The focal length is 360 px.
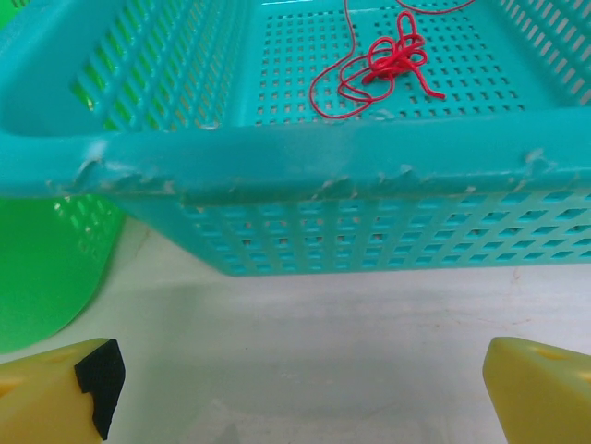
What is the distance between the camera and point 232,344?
15.0cm

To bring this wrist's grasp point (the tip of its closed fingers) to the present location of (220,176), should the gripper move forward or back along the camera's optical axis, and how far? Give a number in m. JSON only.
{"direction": "back", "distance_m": 0.033}

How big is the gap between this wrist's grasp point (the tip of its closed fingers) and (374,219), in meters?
0.042

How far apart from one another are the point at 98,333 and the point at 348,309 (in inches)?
4.35

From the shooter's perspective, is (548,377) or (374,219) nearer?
(548,377)

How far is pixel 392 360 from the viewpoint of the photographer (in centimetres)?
14.0

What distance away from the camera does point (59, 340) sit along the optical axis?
159 millimetres

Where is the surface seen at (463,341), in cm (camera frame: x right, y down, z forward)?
(6.6, 4.7, 14.2)

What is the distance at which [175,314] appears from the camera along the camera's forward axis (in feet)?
0.528

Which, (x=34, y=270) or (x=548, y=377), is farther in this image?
(x=34, y=270)

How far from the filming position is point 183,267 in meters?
0.175

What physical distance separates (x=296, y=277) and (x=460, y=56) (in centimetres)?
20.1

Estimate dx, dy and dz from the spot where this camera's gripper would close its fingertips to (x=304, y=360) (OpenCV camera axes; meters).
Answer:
(0.002, 0.020, 0.050)

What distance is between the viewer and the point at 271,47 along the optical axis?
0.935ft

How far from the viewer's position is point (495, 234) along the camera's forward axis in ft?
0.383

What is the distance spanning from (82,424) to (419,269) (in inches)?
5.23

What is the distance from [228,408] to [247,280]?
2.10 inches

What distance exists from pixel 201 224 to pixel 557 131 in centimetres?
8.4

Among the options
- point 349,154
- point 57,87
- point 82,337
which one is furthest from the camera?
point 82,337

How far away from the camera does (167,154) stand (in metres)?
0.063

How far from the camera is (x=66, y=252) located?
5.47 inches

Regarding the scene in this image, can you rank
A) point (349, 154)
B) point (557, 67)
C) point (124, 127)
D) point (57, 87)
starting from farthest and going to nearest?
1. point (557, 67)
2. point (124, 127)
3. point (57, 87)
4. point (349, 154)

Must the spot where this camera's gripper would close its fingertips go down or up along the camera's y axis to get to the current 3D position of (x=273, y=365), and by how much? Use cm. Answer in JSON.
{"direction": "down", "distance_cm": 2.2}

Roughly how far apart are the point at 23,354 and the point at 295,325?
4.69 inches

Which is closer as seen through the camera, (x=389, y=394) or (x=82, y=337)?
(x=389, y=394)

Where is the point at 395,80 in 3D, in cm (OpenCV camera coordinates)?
(6.6, -9.4, 24.1)

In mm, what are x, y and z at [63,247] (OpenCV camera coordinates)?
(-88, 10, 136)
